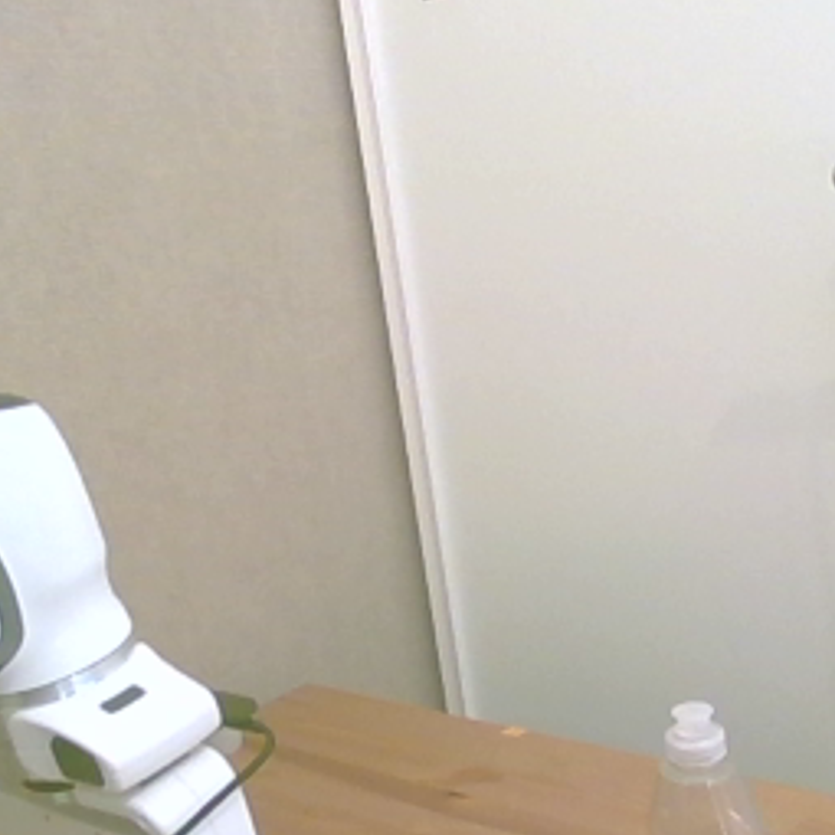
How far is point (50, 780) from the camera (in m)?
0.61
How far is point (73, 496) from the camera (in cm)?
57.7
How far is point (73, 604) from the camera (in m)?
0.58
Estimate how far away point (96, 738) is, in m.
0.56
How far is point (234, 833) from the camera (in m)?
0.59
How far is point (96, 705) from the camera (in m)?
0.58
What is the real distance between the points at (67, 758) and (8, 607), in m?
0.08
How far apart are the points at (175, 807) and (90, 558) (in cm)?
11.8
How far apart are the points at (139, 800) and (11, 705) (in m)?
0.07
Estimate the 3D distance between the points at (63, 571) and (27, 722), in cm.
7.0
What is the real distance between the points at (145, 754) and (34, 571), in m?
0.09
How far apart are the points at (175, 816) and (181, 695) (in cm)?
5.5
